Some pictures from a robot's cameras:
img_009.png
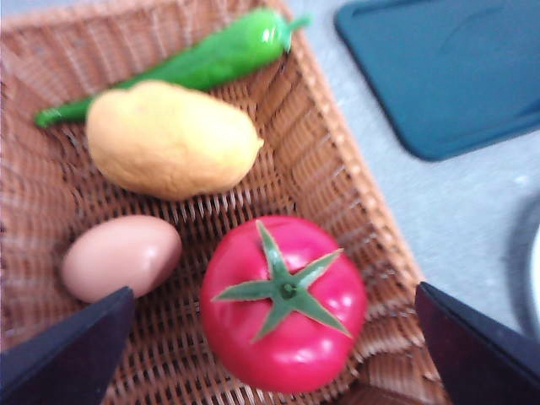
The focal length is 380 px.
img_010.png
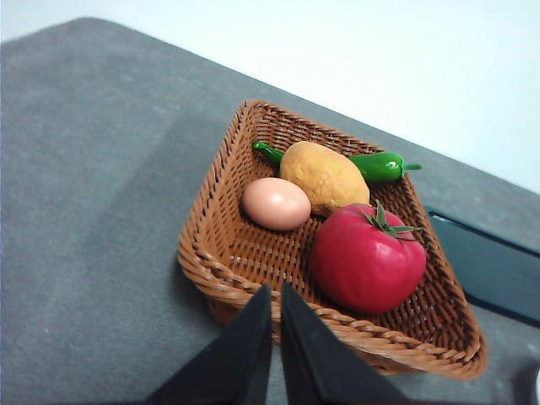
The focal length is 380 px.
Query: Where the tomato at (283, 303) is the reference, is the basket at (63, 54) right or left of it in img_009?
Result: left
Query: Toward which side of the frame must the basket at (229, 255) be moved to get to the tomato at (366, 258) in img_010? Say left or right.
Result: right
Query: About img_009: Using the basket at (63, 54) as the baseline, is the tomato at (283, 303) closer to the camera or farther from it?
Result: closer
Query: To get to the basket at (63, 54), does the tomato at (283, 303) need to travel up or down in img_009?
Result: up
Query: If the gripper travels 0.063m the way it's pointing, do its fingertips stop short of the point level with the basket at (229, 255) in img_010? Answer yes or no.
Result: yes
